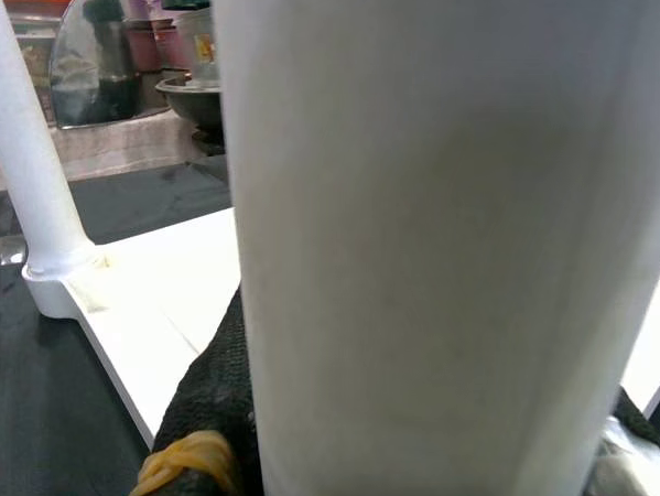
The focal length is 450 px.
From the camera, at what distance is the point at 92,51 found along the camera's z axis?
38.45 inches

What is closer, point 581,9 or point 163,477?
point 581,9

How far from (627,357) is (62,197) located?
310 millimetres

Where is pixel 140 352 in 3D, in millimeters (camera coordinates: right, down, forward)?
(-106, 58, 249)

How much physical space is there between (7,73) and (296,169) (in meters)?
0.273

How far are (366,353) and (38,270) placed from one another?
31.5cm

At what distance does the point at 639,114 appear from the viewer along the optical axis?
0.138 feet

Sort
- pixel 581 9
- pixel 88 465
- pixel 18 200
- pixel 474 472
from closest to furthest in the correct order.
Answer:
pixel 581 9 < pixel 474 472 < pixel 88 465 < pixel 18 200

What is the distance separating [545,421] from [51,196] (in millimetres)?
304

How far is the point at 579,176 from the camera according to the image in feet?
0.143

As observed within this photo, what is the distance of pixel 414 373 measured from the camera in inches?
2.08

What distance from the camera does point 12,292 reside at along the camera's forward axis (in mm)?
334

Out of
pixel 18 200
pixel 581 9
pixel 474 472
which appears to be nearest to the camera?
pixel 581 9

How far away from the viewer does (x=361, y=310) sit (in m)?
0.051

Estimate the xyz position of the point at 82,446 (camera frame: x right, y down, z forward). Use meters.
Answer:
(-0.116, 0.093, 0.210)

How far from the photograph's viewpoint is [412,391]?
0.177 ft

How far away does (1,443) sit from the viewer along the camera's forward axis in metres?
0.212

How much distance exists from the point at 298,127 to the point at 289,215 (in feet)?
0.033

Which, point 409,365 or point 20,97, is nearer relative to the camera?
point 409,365

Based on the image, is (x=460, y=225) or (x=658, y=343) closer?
(x=460, y=225)

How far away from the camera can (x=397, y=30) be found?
4.1 centimetres

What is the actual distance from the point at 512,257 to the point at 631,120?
0.017 m

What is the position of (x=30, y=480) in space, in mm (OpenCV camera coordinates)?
(-130, 101, 195)
